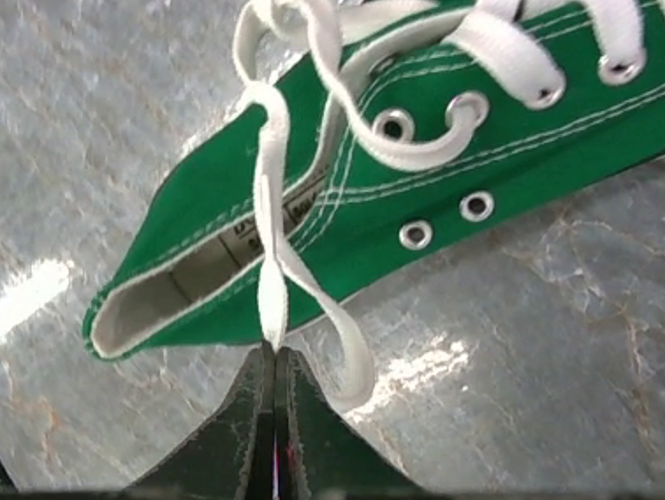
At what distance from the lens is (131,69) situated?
0.25 metres

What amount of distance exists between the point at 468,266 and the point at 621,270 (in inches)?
1.75

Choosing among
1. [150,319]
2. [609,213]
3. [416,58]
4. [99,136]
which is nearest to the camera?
[416,58]

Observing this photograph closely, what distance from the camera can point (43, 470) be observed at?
0.29 metres

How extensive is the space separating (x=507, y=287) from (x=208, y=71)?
124 millimetres

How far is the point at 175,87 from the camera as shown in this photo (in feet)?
0.80

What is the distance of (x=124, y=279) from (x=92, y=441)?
130 mm

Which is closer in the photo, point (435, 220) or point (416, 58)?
point (416, 58)

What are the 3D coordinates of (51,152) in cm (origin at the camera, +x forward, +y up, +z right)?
(26.2, 3.8, -10.9)

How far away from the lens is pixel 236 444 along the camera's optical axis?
0.296 feet

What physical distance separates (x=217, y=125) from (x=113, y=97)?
44 millimetres

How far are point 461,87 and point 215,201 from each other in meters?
0.08

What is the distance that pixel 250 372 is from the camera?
0.12 m

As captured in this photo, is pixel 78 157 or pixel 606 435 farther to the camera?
pixel 78 157

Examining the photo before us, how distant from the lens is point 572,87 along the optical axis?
15.5cm

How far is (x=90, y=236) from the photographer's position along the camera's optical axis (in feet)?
0.86

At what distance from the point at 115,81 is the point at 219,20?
0.05 m

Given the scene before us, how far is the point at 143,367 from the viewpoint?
0.26 metres

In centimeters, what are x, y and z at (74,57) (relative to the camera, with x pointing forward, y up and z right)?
(25.3, 7.2, -9.6)

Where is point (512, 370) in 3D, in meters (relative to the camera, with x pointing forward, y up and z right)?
(0.222, -0.039, 0.057)

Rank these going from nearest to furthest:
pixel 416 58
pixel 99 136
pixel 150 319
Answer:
pixel 416 58, pixel 150 319, pixel 99 136

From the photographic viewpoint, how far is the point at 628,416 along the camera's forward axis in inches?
8.42

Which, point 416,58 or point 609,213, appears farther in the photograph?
point 609,213
